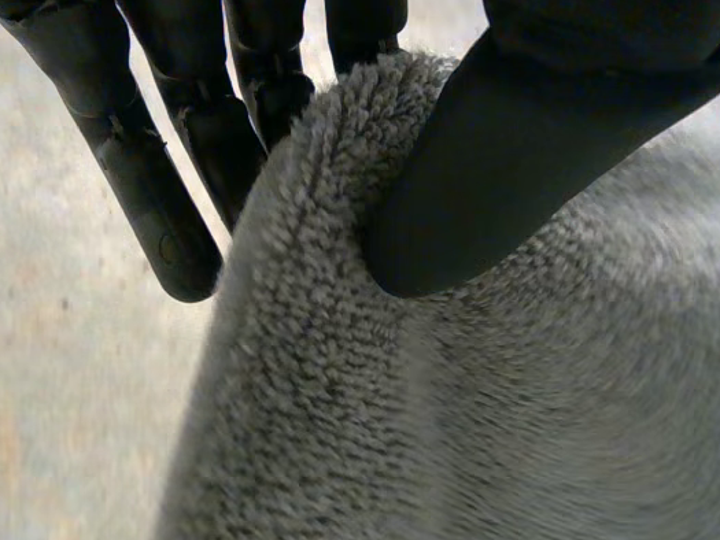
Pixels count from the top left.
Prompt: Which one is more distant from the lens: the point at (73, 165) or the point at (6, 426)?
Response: Looks like the point at (73, 165).

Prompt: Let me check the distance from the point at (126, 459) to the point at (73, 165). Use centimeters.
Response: Close to 38.6 centimeters.

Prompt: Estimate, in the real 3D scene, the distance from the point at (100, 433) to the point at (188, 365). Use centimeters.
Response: Approximately 11.4 centimeters.

